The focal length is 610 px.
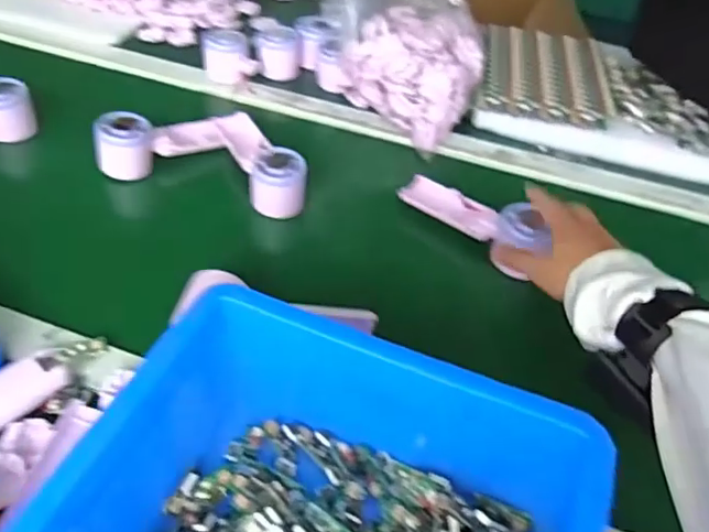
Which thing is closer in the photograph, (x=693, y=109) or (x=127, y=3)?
(x=693, y=109)

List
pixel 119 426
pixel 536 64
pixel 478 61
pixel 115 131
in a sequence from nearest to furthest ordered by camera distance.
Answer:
pixel 119 426 → pixel 115 131 → pixel 478 61 → pixel 536 64

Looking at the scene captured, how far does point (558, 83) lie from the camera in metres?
0.799

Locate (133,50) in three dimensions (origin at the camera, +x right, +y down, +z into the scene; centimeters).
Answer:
(-31.6, -30.9, 84.4)

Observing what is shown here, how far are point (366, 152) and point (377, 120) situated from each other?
84 mm

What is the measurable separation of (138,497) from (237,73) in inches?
22.17

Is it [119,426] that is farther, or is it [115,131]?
[115,131]

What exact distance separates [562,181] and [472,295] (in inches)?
7.17

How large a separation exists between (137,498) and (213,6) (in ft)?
2.479

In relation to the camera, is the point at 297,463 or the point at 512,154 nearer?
the point at 297,463

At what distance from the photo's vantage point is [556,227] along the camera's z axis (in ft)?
1.826

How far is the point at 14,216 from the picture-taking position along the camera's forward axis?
0.706m

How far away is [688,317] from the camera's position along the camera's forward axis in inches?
15.84

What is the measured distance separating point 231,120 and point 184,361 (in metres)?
0.406

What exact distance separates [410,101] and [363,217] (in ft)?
0.672

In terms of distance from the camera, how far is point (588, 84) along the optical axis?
0.812 meters

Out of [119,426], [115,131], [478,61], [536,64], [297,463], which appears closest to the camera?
[119,426]

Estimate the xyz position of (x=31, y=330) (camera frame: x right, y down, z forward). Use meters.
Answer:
(-0.280, 0.055, 0.517)

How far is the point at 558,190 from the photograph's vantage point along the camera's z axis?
0.785 meters

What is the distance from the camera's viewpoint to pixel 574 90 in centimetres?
79.2

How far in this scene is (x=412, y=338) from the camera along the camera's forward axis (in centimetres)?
85.9

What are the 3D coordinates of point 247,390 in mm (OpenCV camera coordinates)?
(-82, 93, 466)

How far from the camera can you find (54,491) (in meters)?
0.312
